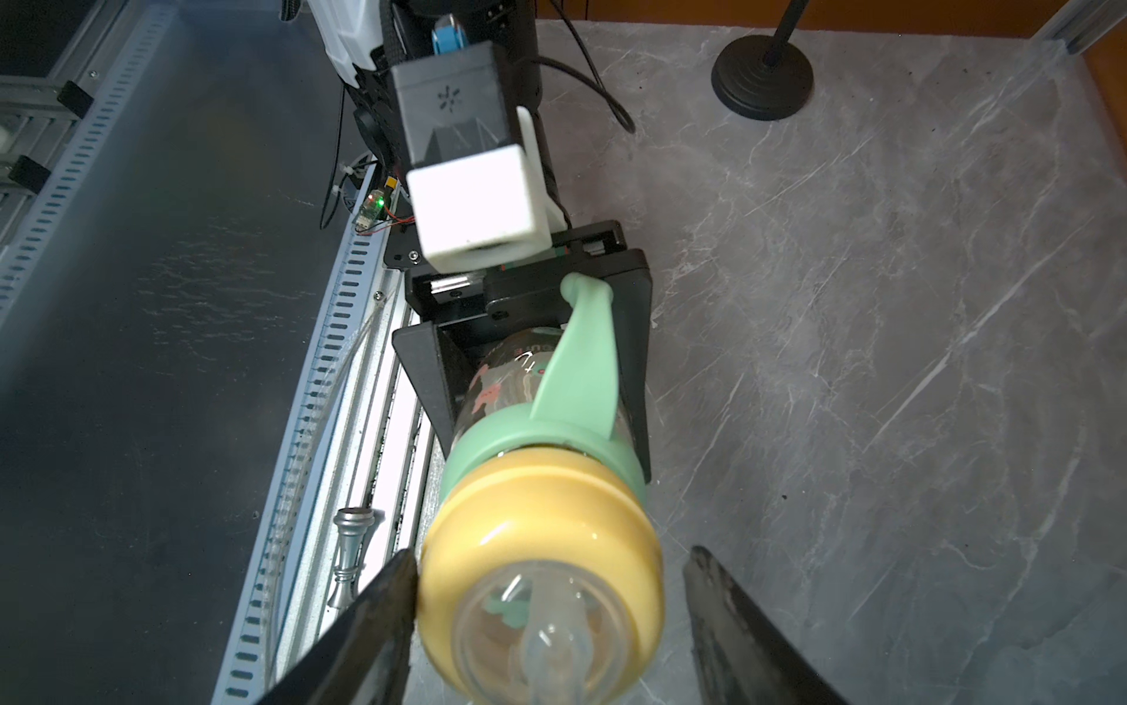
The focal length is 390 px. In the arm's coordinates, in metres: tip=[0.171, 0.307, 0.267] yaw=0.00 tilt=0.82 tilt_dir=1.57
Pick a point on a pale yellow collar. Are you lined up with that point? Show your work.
Pale yellow collar: pixel (535, 536)
Where the gripper would land if lowered vertically: (554, 570)
Gap right in the picture ~ -0.004 m
Gap up in the picture ~ 0.008 m
Picture right, in the arm's axes = (cos(yaw), sin(yaw)) = (cos(0.00), sin(0.00)) = (1.000, 0.000)
Picture up, in the arm's axes = (-sin(yaw), cos(yaw)) = (0.000, 1.000)
Move = gap right * picture right + gap up * picture up = -0.004 * (1.000, 0.000) + 0.008 * (0.000, 1.000) = (-0.004, 0.008) m
New position = tip + move = (0.171, 0.307) + (-0.004, 0.008) = (0.167, 0.315) m
Distance to move = sqrt((-0.004)**2 + 0.008**2) = 0.009 m
Lined up (within 0.02 m)? 0.009 < 0.02, so yes
